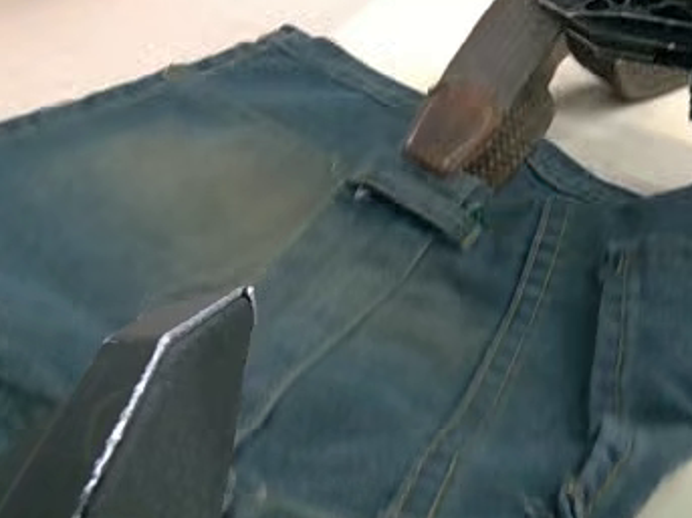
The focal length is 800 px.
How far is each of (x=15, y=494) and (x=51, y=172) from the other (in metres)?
0.31

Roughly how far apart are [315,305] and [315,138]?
13.3 centimetres

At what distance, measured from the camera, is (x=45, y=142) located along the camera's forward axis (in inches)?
14.68

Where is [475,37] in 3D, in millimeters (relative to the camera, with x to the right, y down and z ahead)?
(55, -96, 337)

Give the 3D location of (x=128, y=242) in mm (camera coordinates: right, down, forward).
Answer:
(-81, -7, 314)

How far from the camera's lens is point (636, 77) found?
393 mm

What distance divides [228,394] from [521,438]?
0.14 meters

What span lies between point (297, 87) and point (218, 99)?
0.04m

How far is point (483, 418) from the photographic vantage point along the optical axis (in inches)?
8.99

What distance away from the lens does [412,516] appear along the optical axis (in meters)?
0.20

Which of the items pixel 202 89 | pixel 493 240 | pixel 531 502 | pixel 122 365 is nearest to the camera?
pixel 122 365

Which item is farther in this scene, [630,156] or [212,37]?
[212,37]

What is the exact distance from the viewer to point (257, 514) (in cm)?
20.6

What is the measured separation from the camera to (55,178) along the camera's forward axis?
0.35 metres

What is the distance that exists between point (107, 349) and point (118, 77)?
0.39 m

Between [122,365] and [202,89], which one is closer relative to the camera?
[122,365]

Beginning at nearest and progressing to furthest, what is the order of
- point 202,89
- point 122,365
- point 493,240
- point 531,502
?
point 122,365 → point 531,502 → point 493,240 → point 202,89

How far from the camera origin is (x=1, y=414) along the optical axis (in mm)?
244

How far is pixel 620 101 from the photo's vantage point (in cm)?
40.9

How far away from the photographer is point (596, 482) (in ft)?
0.69

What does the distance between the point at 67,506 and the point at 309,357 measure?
0.636 ft

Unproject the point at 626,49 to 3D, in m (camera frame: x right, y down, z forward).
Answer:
(0.118, -0.090, 0.323)

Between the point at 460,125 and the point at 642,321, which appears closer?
the point at 642,321
